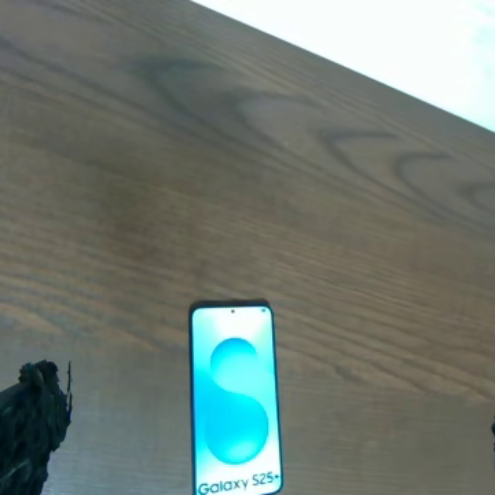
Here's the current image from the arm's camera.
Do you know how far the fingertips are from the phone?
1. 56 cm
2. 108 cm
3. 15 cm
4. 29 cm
4
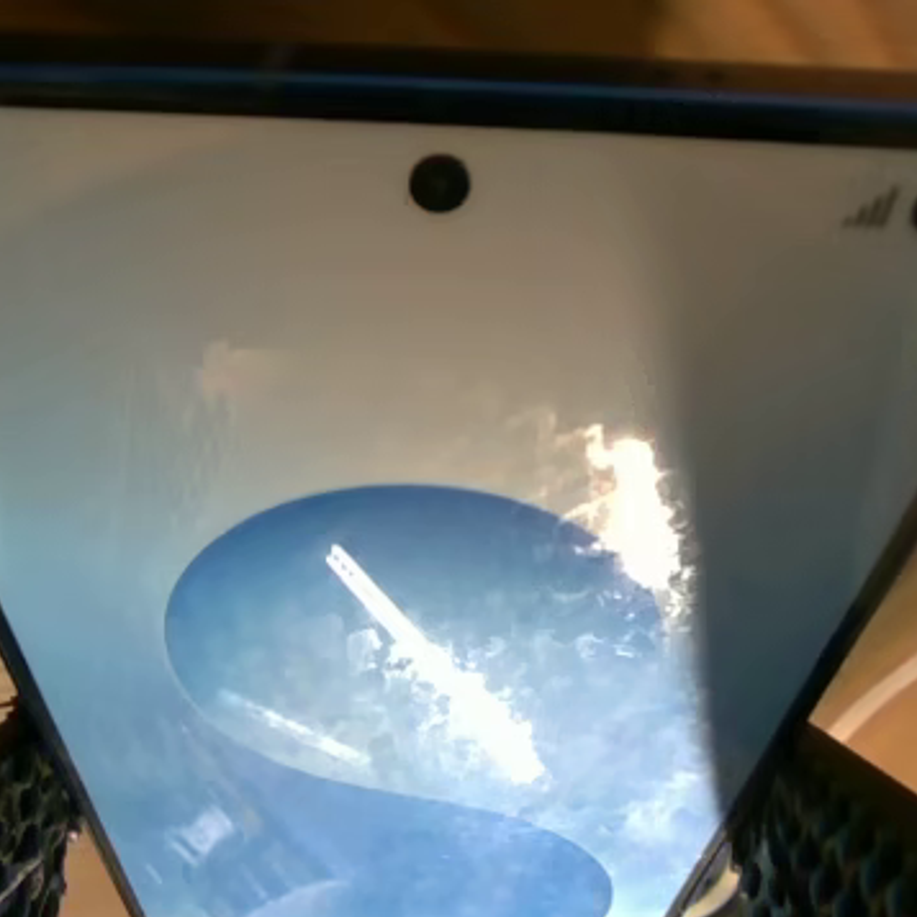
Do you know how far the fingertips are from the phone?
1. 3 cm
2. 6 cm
2
